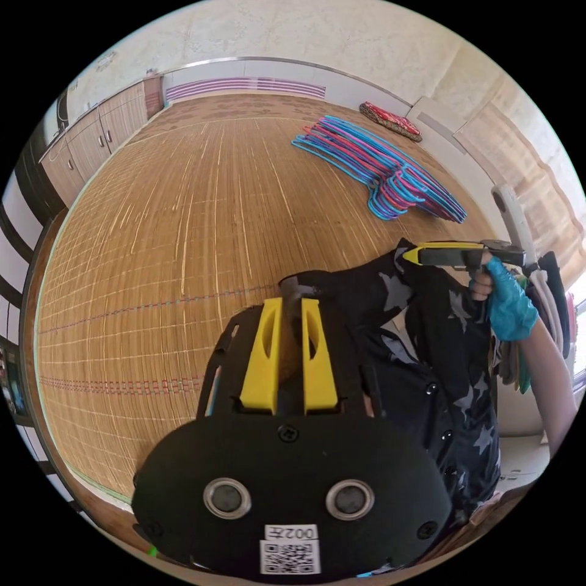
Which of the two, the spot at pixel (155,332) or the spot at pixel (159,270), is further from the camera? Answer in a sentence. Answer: The spot at pixel (159,270) sits farther back.
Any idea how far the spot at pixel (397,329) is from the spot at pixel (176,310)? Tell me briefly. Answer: roughly 39.2 cm
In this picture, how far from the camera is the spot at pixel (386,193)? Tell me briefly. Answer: Looks like 37.2 cm.
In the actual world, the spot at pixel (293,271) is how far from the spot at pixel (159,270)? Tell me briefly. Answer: Looks like 26.8 cm.
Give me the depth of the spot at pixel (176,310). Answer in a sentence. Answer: Its depth is about 25.6 cm.
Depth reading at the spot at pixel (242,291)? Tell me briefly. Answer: Estimated at 29.2 cm.
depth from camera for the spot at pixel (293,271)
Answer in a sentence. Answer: I'd estimate 32.4 cm.
